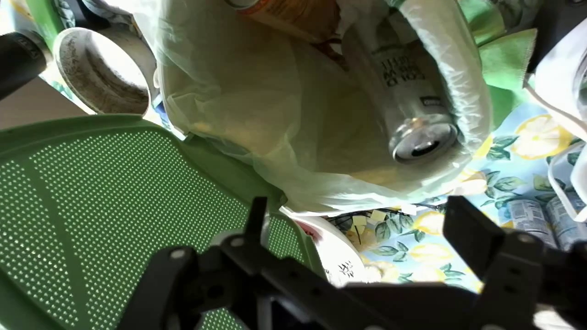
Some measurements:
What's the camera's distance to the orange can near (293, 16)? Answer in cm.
approximately 30.7 centimeters
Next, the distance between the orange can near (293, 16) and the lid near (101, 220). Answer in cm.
approximately 23.0 centimeters
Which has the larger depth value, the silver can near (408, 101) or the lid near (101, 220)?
the silver can
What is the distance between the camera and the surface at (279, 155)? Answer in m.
approximately 0.305 meters
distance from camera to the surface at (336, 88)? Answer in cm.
approximately 41.1 centimeters
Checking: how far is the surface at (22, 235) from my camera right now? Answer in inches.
approximately 7.2 inches
